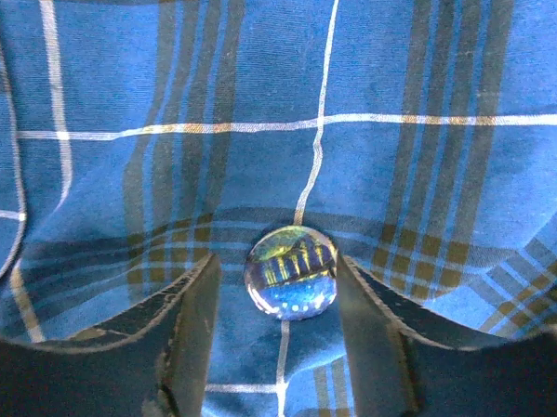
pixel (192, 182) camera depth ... 139 mm
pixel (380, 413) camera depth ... 86 mm
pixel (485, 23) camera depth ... 118 mm
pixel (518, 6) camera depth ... 112 mm
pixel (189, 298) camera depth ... 101 mm
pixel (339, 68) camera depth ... 132 mm
